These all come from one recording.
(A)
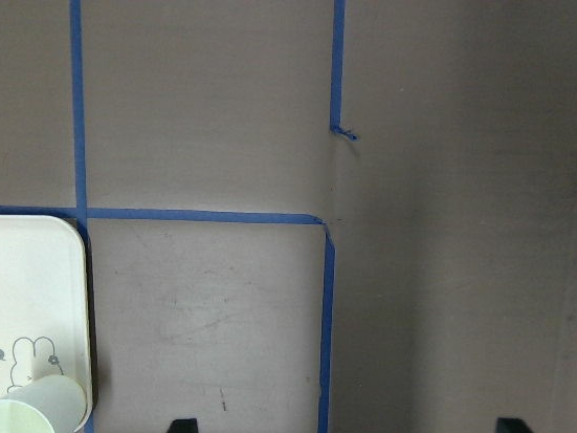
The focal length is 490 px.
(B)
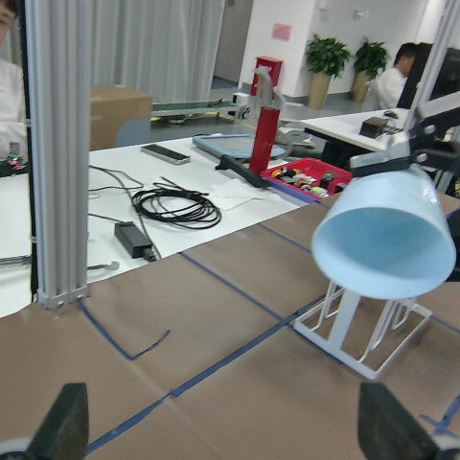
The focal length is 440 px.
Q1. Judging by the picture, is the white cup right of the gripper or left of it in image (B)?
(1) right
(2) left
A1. (1)

